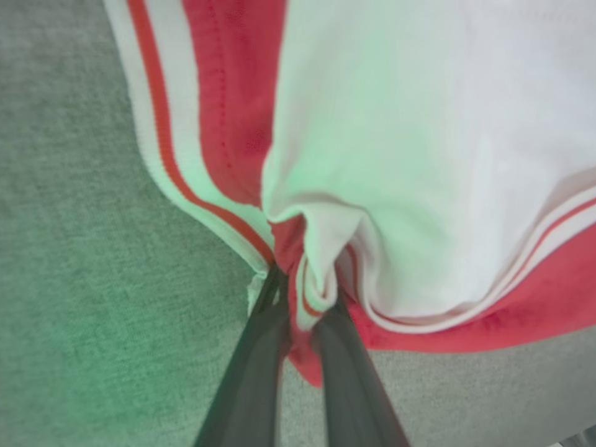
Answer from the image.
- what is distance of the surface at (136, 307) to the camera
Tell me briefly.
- The distance between the lens and the surface at (136, 307) is 9.4 centimeters.
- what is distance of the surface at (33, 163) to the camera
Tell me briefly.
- The distance between the lens and the surface at (33, 163) is 7.4 centimeters.
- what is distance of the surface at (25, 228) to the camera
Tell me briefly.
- The distance between the lens and the surface at (25, 228) is 7.8 centimeters.
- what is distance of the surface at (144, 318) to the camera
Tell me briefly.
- The distance between the lens and the surface at (144, 318) is 9.5 centimeters.
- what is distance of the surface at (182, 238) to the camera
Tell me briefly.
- The distance between the lens and the surface at (182, 238) is 9.0 centimeters.
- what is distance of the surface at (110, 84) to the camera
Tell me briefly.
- The distance between the lens and the surface at (110, 84) is 7.6 centimeters.
